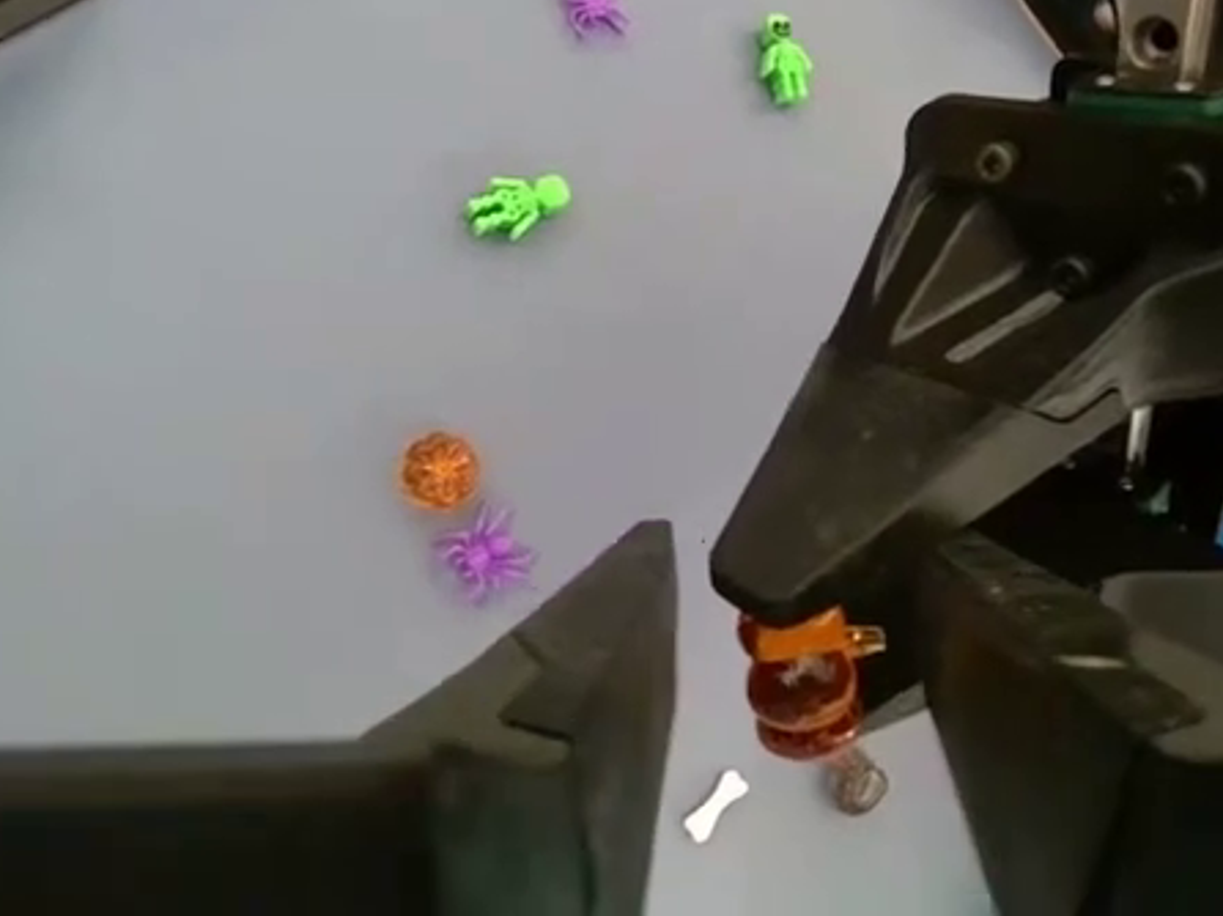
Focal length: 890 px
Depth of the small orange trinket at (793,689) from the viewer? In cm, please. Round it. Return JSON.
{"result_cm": 9}
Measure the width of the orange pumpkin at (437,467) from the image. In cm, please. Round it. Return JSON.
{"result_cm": 2}
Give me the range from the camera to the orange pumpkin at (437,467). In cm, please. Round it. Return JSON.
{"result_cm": 27}
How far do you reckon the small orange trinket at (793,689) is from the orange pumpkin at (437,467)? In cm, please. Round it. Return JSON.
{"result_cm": 20}
